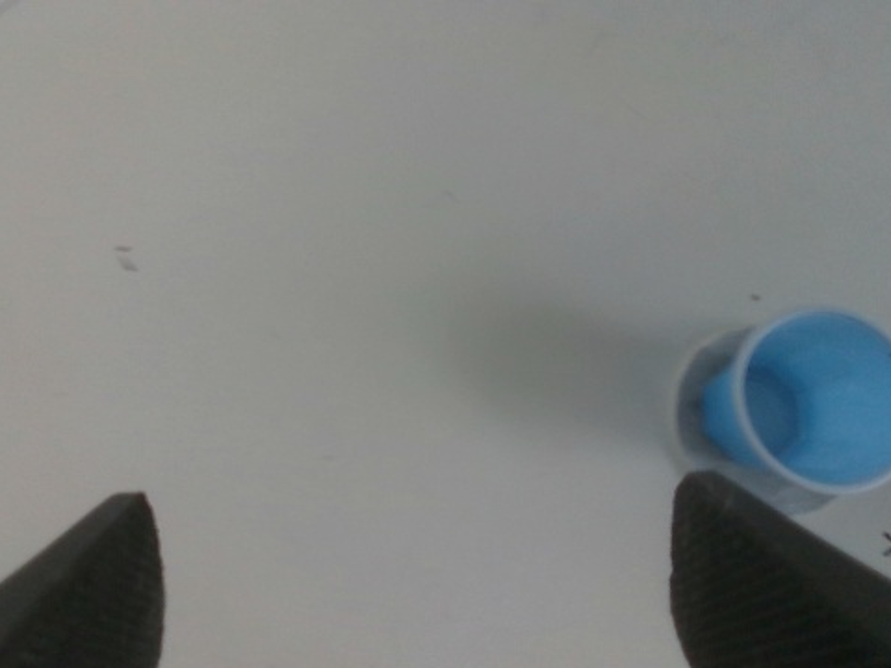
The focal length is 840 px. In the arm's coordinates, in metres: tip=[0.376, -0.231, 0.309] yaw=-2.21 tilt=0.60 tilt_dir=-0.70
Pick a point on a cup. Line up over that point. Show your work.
Cup: pixel (813, 398)
Going straight down, the gripper lands at: (390, 539)
Error right in the image ≈ 0.198 m
Error up in the image ≈ 0.059 m
Image right, in the arm's axes = (cos(yaw), sin(yaw)) = (cos(-2.21), sin(-2.21)) = (-0.597, -0.803)
Image up, in the arm's axes = (-sin(yaw), cos(yaw)) = (0.803, -0.597)
Move = error right · image right + error up · image up = 0.198 · (-0.597, -0.803) + 0.059 · (0.803, -0.597) = (-0.071, -0.194) m
Target = tip + move = (0.376, -0.231) + (-0.071, -0.194) = (0.305, -0.425) m
Distance to move = √((-0.071)² + (-0.194)²) = 0.207 m
Lined up already (within 0.02 m)? 0.207 ≥ 0.02, so no
